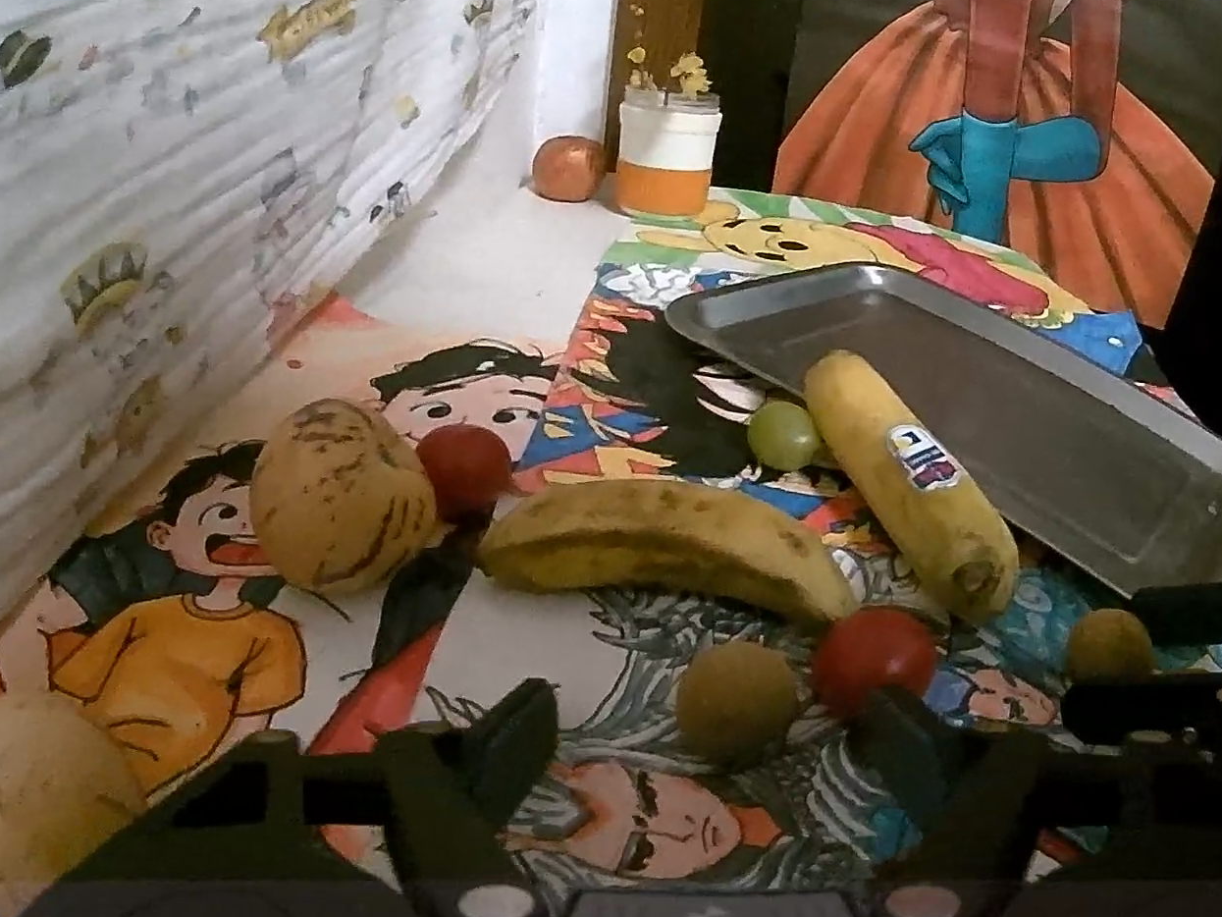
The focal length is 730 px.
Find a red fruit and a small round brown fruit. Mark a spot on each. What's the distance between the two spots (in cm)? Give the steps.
Red fruit: at (875, 649), depth ~ 17.1 cm
Small round brown fruit: at (738, 702), depth ~ 15.6 cm
Gap across the image ~ 3.5 cm
Depth gap = 17.1 - 15.6 = 1.5 cm
Straight-line distance = sqrt(gap across the image**2 + depth gap**2) = sqrt(3.5**2 + 1.5**2) = 3.8 cm
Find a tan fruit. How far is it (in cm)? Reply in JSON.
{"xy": [340, 494], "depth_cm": 16.6}
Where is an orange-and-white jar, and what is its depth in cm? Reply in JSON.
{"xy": [666, 131], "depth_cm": 51.4}
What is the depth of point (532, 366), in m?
0.324
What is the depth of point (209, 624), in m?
0.169
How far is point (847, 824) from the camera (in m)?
0.153
